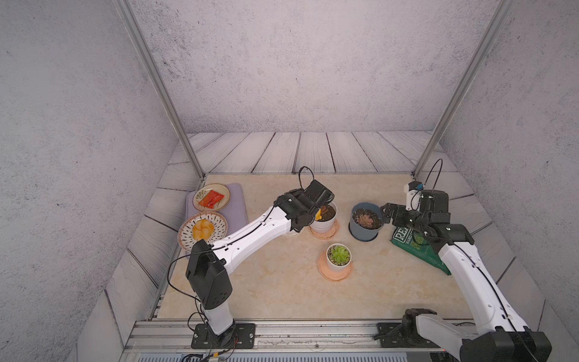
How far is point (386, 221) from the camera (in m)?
0.724
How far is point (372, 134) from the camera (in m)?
1.085
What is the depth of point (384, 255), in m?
0.933
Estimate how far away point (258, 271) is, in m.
0.897
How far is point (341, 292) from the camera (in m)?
0.838
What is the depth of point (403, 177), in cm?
123.1
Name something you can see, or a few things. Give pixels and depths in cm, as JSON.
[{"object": "white pot green succulent", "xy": [338, 255], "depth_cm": 81.5}, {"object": "terracotta saucer front", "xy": [328, 274], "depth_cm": 87.8}, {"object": "red food sticks", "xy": [211, 198], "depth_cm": 109.8}, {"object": "beige plate", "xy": [201, 192], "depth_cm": 112.7}]
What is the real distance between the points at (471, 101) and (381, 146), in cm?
38.2
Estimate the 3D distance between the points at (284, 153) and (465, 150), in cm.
78.1
